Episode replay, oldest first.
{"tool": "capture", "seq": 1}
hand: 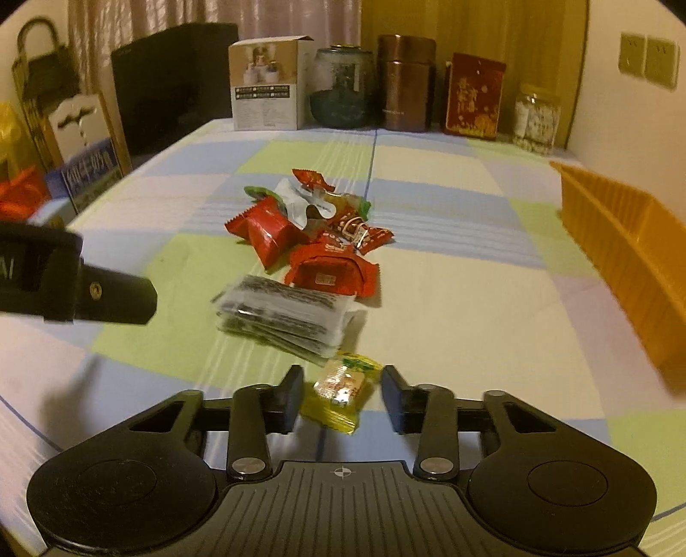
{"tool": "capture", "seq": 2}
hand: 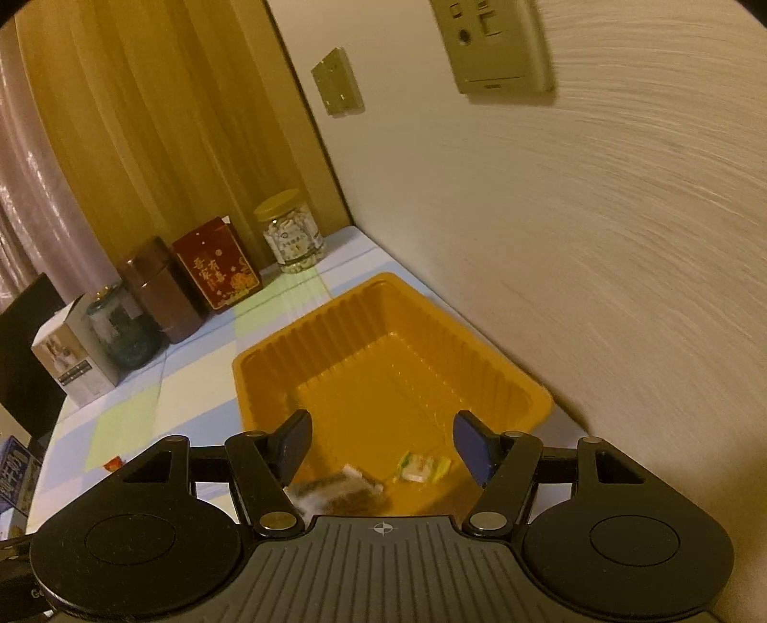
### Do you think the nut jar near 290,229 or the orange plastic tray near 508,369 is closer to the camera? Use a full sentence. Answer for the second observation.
The nearer to the camera, of the nut jar near 290,229 and the orange plastic tray near 508,369, is the orange plastic tray.

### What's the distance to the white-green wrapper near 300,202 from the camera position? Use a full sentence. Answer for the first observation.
The range from the camera to the white-green wrapper near 300,202 is 27.8 cm.

